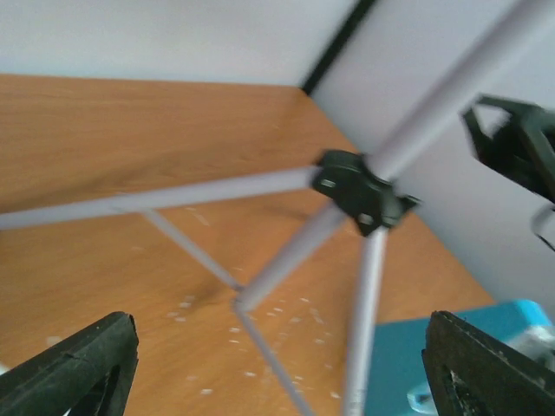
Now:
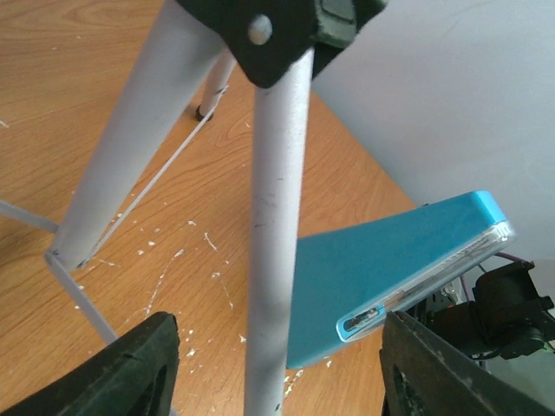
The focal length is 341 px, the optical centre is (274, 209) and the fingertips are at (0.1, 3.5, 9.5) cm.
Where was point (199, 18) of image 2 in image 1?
[342, 209]
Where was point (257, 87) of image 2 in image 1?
[360, 236]
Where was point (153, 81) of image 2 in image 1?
[315, 227]
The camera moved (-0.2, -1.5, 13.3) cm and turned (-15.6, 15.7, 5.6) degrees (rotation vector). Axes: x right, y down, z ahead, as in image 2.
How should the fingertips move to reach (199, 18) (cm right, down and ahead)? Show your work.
Match in image 1: (342, 209)
Lens distortion: small
Without the rotation = (342, 209) rotated by (15.6, -15.7, -5.6) degrees = (243, 112)
Shift in y = 112 - 18 = 94 px
Pixels from centre = 112 - 209 = -97 px
Depth = (focal length · move down - pixels from centre · move ahead) / shift = (341 · (-1.5) - (-97) · 13.3) / 94 = (-511.5 - (-1290.1)) / 94 = 778.6 / 94 = 8.3 cm
Right of the camera = (x - centre x) · depth / focal length = (199 - 274) · 8.3 / 341 = -1.8 cm
Down from the camera = (y - centre y) · depth / focal length = (18 - 209) · 8.3 / 341 = -4.6 cm
From the fingertips = (right, down, depth) - fingertips = (-1.8, -4.6, 8.3) - (0.1, 3.5, 9.5) = (-1.9, -8.1, -1.2) cm
Between the fingers? no
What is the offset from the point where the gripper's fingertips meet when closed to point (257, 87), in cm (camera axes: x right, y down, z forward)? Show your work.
Match in image 1: (360, 236)
Lens distortion: small
Without the rotation = (360, 236) rotated by (15.6, -15.7, -5.6) degrees = (263, 139)
Shift in y = 139 - 87 = 52 px
Pixels from centre = 139 - 209 = -70 px
Depth = (focal length · move down - pixels from centre · move ahead) / shift = (341 · (-1.5) - (-70) · 13.3) / 52 = (-511.5 - (-931)) / 52 = 419.5 / 52 = 8.1 cm
Right of the camera = (x - centre x) · depth / focal length = (257 - 274) · 8.1 / 341 = -0.4 cm
Down from the camera = (y - centre y) · depth / focal length = (87 - 209) · 8.1 / 341 = -2.9 cm
From the fingertips = (right, down, depth) - fingertips = (-0.4, -2.9, 8.1) - (0.1, 3.5, 9.5) = (-0.5, -6.4, -1.4) cm
Between the fingers? no
